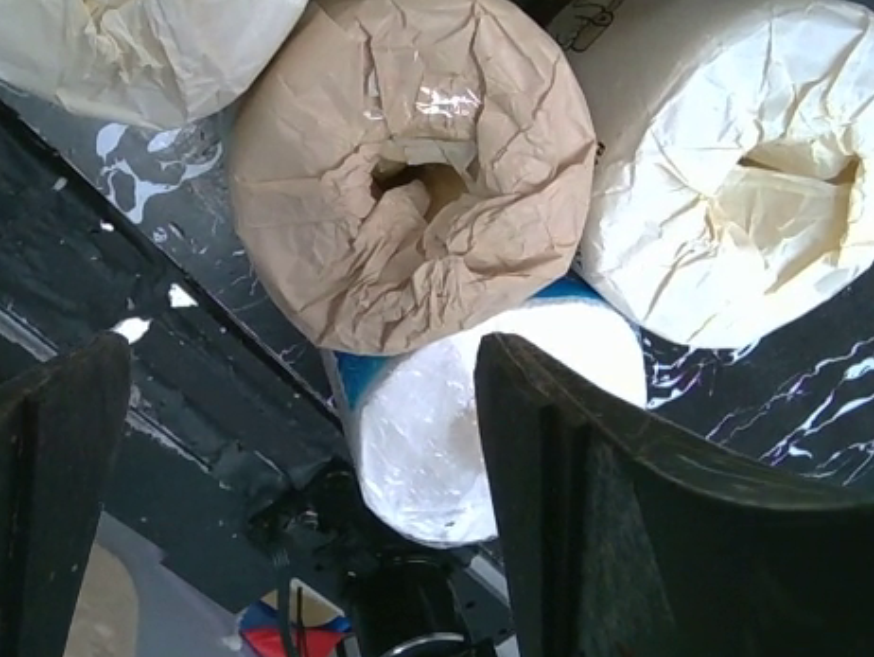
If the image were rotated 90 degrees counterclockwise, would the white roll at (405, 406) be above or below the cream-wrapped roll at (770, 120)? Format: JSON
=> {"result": "below"}
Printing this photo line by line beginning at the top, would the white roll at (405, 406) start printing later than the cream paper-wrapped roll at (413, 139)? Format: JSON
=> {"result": "yes"}
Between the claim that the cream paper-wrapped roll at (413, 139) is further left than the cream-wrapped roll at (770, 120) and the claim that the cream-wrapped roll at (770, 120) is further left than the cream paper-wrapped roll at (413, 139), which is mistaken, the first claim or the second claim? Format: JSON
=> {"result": "the second claim"}
